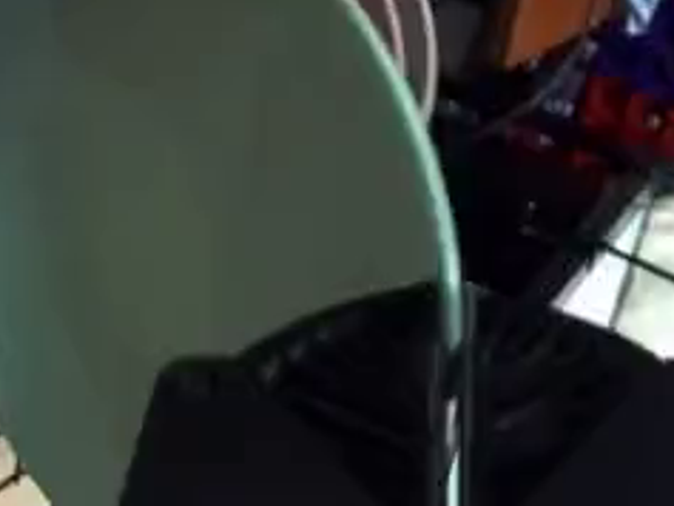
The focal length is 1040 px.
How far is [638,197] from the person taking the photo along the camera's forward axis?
2.76 metres

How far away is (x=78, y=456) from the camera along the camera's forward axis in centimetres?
26.0

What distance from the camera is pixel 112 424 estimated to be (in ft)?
0.85

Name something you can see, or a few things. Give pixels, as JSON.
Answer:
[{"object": "plate", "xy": [186, 163]}]

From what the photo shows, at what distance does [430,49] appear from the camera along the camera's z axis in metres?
0.40

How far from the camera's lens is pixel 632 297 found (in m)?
2.95

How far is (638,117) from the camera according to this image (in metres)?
5.72

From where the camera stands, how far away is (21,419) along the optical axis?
0.26 metres

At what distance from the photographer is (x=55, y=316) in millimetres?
260
